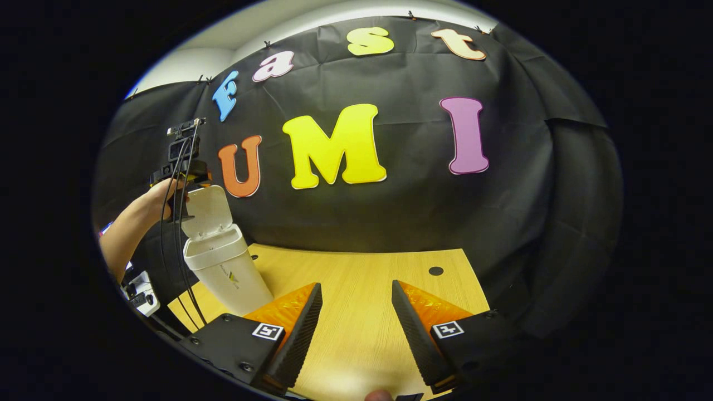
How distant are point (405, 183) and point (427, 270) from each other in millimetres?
361

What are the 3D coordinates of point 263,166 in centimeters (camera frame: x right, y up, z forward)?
(-39.4, 19.0, 65.9)

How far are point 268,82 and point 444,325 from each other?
37.73 inches

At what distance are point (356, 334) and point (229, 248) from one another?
41.0 centimetres

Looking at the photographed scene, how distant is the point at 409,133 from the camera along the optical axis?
0.51m

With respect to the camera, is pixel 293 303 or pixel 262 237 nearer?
pixel 293 303

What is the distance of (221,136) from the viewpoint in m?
0.66

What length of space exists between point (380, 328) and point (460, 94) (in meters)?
0.88

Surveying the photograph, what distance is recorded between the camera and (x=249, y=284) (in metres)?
0.40

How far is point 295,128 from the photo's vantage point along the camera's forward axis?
0.59 m

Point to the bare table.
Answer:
[356,278]

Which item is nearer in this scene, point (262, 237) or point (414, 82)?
point (414, 82)

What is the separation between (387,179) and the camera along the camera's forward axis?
0.58 metres

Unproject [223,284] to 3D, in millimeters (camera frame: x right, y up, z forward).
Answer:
(-360, -239, 334)

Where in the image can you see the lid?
(206,210)

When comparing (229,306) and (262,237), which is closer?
(229,306)

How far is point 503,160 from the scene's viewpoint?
46.4cm

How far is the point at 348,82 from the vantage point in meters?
0.51

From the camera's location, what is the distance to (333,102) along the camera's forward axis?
0.54 metres
